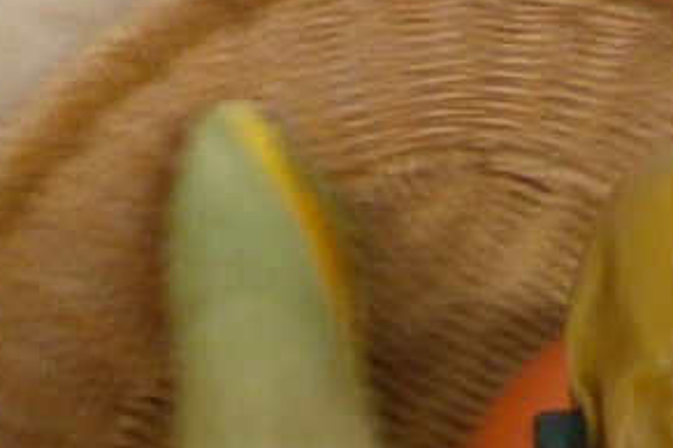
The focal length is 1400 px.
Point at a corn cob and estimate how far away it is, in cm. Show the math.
Location: (254, 395)
Edge pixels: (176, 401), (371, 395)
Apparent size = √((371 - 176)² + (401 - 395)²) = 195 px
Physical size ≈ 4.8 cm
Depth = focal length · physical size / apparent size = 1400 · 4.8 / 195 = 34.5 cm
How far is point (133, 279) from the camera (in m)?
0.379
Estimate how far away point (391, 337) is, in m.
0.401
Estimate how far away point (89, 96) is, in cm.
35.1
